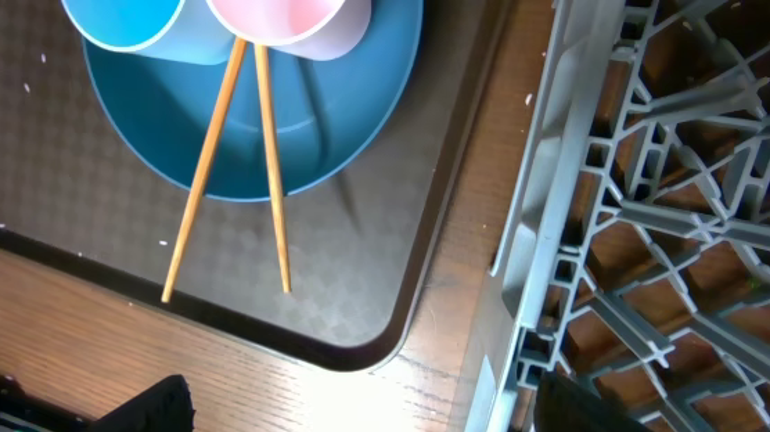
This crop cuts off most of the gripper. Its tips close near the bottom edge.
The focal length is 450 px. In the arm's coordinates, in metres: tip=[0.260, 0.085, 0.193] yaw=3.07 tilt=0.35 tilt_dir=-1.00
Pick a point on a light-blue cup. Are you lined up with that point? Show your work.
Light-blue cup: at (171, 29)
Where the gripper would land: (422, 257)
Error right in the picture ~ -0.115 m
Error up in the picture ~ 0.119 m
Picture right, in the arm's axes = (cos(yaw), sin(yaw)) = (cos(3.07), sin(3.07)) = (-0.997, 0.072)
Picture up, in the arm's axes = (-sin(yaw), cos(yaw)) = (-0.072, -0.997)
Move = error right * picture right + error up * picture up = -0.115 * (-0.997, 0.072) + 0.119 * (-0.072, -0.997) = (0.106, -0.127) m
New position = tip + move = (0.260, 0.085) + (0.106, -0.127) = (0.366, -0.042) m
Distance to move = sqrt(0.106**2 + (-0.127)**2) = 0.165 m
Lined up (within 0.02 m)? 0.165 >= 0.02, so no
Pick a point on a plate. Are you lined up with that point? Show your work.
Plate: at (337, 96)
Where the gripper would land: (422, 257)
Error right in the picture ~ -0.054 m
Error up in the picture ~ 0.100 m
Picture right, in the arm's axes = (cos(yaw), sin(yaw)) = (cos(3.07), sin(3.07)) = (-0.997, 0.072)
Picture up, in the arm's axes = (-sin(yaw), cos(yaw)) = (-0.072, -0.997)
Move = error right * picture right + error up * picture up = -0.054 * (-0.997, 0.072) + 0.100 * (-0.072, -0.997) = (0.047, -0.104) m
New position = tip + move = (0.260, 0.085) + (0.047, -0.104) = (0.307, -0.019) m
Distance to move = sqrt(0.047**2 + (-0.104)**2) = 0.114 m
Lined up (within 0.02 m)? 0.114 >= 0.02, so no
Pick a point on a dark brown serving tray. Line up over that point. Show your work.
Dark brown serving tray: at (39, 186)
Where the gripper would land: (422, 257)
Error right in the picture ~ -0.298 m
Error up in the picture ~ 0.043 m
Picture right, in the arm's axes = (cos(yaw), sin(yaw)) = (cos(3.07), sin(3.07)) = (-0.997, 0.072)
Picture up, in the arm's axes = (-sin(yaw), cos(yaw)) = (-0.072, -0.997)
Move = error right * picture right + error up * picture up = -0.298 * (-0.997, 0.072) + 0.043 * (-0.072, -0.997) = (0.294, -0.064) m
New position = tip + move = (0.260, 0.085) + (0.294, -0.064) = (0.554, 0.021) m
Distance to move = sqrt(0.294**2 + (-0.064)**2) = 0.301 m
Lined up before the move (within 0.02 m)? 0.301 >= 0.02, so no
